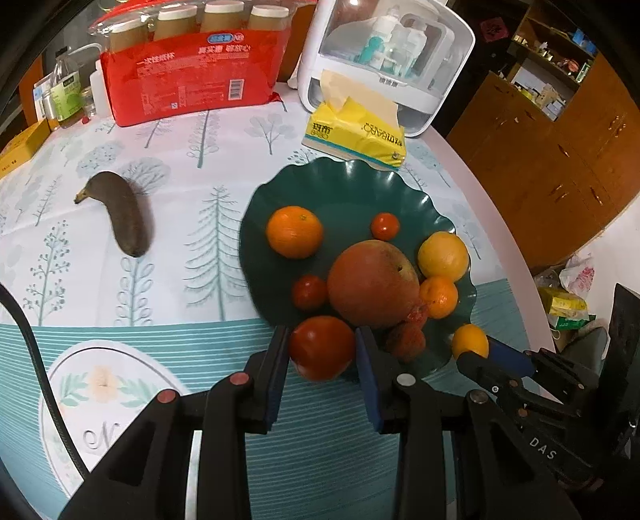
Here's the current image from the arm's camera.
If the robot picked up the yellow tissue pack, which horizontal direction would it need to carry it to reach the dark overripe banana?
left
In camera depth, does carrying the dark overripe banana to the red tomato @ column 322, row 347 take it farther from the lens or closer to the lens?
closer
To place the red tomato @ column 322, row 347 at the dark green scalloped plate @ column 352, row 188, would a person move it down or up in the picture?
up
